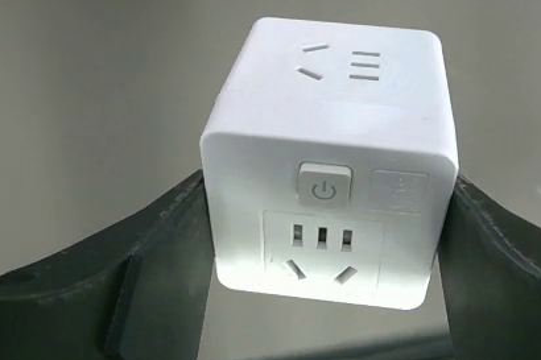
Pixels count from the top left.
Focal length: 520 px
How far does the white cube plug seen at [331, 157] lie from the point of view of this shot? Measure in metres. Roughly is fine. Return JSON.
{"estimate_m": 0.11}
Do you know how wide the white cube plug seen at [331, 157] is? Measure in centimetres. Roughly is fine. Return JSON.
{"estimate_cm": 6}
